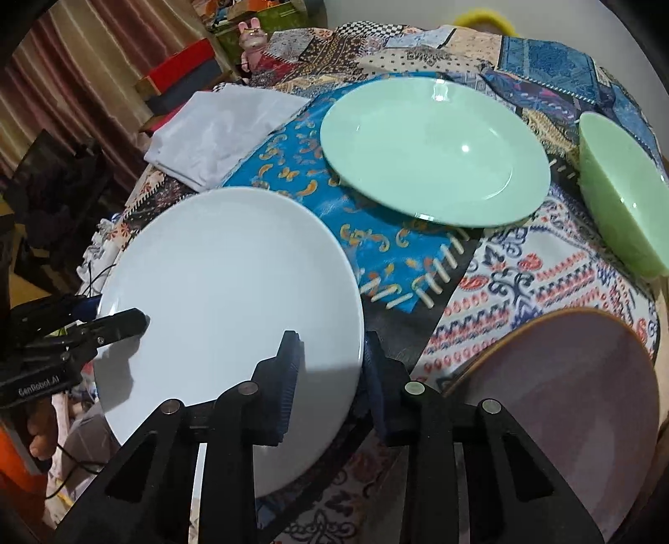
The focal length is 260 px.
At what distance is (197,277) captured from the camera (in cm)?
15.2

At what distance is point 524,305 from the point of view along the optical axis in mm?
101

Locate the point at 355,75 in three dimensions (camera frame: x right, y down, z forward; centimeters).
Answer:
(5.0, -36.6, 36.0)

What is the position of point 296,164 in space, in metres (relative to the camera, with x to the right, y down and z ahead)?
(-0.023, -0.086, 0.182)

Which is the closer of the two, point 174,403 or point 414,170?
point 174,403

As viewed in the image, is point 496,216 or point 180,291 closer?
point 496,216

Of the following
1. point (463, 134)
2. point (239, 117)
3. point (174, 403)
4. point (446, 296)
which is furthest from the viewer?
point (239, 117)

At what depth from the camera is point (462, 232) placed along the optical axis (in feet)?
0.449

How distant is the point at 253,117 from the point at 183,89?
0.474 m

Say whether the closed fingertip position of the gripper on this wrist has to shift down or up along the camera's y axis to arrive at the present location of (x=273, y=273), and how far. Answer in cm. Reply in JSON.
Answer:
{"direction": "up", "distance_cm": 3.9}

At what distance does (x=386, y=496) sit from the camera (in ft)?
0.242

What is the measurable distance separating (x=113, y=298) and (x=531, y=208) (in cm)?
29.8

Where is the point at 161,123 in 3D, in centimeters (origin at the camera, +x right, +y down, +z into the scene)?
(-47.4, -44.2, 52.8)

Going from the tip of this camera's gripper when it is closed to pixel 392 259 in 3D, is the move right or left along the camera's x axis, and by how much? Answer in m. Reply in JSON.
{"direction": "right", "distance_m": 0.035}

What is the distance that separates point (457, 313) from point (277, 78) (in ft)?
2.586

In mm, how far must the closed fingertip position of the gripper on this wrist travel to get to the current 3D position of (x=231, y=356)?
55

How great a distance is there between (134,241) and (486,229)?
24.5 cm

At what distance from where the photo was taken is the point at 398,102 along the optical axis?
0.191 metres

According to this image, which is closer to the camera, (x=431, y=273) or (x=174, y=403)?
(x=174, y=403)

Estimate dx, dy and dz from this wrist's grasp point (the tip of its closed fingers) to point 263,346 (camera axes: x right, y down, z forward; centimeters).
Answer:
(-3.5, -0.1, 0.0)

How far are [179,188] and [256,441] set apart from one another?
0.572 m

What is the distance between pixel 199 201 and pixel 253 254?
61 millimetres

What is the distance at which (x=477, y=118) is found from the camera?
17.0cm

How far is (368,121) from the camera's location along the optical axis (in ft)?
0.613

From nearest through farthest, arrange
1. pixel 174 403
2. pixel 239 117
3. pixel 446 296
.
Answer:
pixel 174 403 < pixel 446 296 < pixel 239 117

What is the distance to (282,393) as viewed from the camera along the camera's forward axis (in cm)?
7.8

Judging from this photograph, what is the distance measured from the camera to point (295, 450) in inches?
3.92
